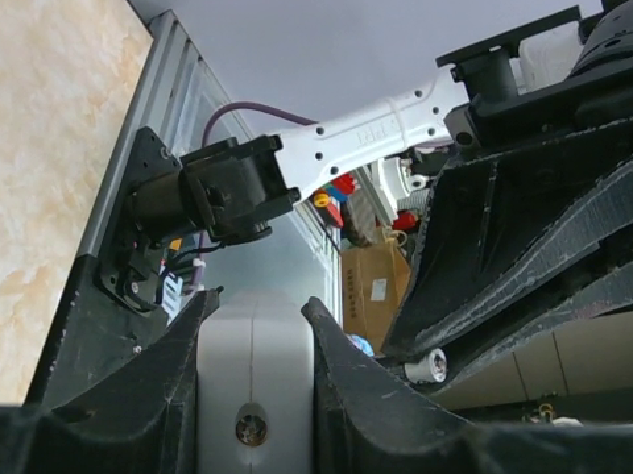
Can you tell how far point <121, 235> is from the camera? 49.2 cm.
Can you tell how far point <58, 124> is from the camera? 46.3 cm.
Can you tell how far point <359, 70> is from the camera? 78.6 cm.
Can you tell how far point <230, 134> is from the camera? 78.9 cm.
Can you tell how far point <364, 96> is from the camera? 82.2 cm.
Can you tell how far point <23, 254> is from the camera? 39.4 cm.
